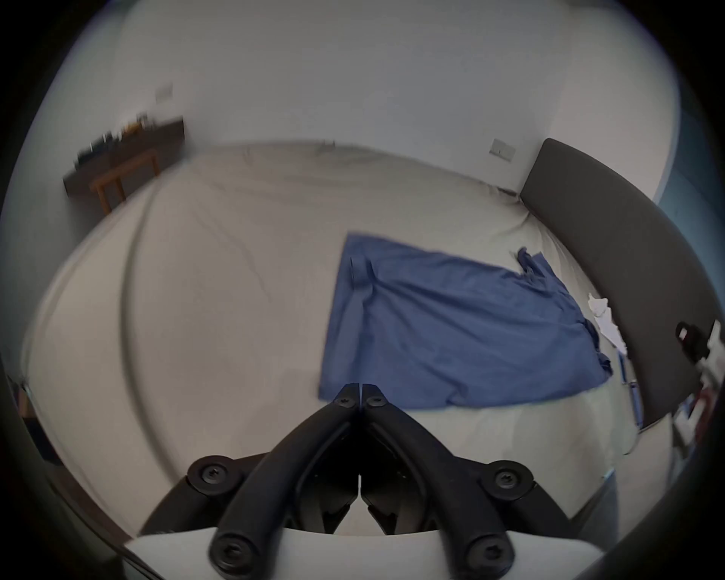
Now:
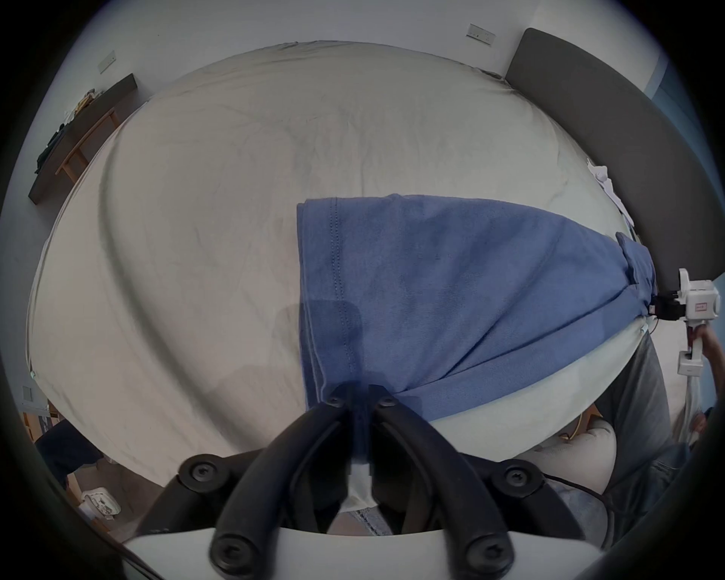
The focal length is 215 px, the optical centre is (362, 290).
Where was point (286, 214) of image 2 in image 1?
hidden
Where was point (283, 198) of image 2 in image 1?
hidden
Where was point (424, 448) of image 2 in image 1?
on the gripper
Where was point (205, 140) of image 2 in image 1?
[224, 314]
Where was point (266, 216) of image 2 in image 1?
hidden
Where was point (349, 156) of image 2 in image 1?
hidden
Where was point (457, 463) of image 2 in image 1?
on the gripper
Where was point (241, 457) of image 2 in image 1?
on the gripper
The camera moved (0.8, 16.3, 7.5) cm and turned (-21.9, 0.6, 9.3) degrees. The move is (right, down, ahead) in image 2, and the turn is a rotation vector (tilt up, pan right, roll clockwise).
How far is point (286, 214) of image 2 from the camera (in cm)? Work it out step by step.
In image 1: hidden, so can't triangulate
Depth by eye: about 15.4 cm
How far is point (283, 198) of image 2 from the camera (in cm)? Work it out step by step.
In image 1: hidden, so can't triangulate
Depth by eye: about 15.9 cm
